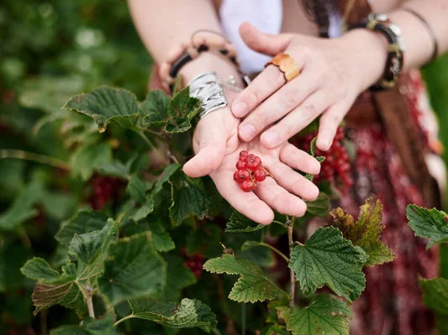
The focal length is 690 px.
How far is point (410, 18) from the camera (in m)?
0.648
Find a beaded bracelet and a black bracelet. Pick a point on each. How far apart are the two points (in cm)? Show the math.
Beaded bracelet: pixel (194, 52), depth ≈ 61.1 cm
Black bracelet: pixel (392, 48), depth ≈ 63.1 cm
Offset in the image plane ≈ 18.1 cm
Depth offset = 63.1 − 61.1 = 2.0 cm
Distance = √(offset in the image plane² + depth offset²) = √(18.1² + 2.0²) = 18.2 cm
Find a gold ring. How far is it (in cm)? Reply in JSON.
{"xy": [285, 65], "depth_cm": 56.7}
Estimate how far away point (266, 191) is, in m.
0.508
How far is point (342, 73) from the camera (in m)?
0.593
